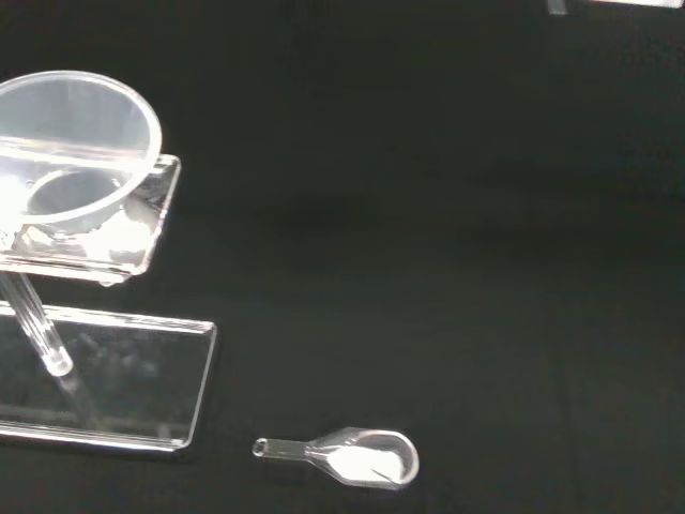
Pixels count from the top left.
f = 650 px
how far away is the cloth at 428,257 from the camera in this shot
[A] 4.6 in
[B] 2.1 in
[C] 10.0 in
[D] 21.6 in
D
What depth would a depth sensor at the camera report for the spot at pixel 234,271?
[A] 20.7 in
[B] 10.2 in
A
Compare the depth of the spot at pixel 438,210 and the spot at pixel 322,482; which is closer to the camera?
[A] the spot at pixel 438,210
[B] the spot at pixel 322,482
B
